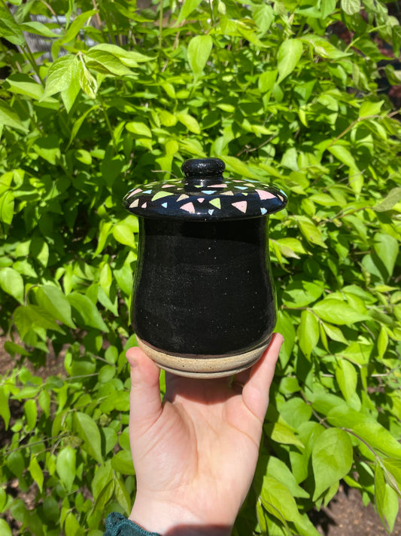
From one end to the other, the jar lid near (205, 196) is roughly 10.1 cm.
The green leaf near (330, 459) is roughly 3.1 cm across.
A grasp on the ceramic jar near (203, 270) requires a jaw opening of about 9.0 cm.
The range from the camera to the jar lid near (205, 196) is 25.8 cm.
